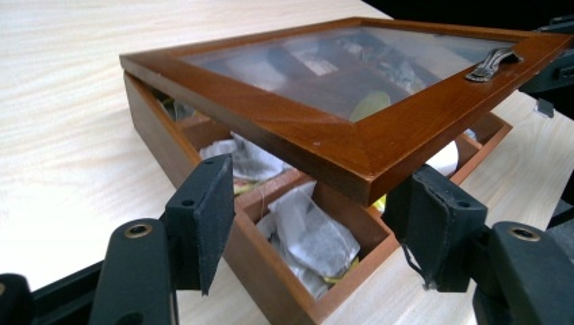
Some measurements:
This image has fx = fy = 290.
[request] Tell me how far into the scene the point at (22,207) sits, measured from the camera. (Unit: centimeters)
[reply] Approx. 17.3 centimeters
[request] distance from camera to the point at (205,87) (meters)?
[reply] Approx. 0.134 meters
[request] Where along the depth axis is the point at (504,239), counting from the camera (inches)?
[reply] Approx. 2.4 inches
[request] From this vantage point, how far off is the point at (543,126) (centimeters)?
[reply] Approx. 38.8 centimeters
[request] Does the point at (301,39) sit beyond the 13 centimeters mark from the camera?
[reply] Yes
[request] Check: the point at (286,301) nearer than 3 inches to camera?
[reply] No
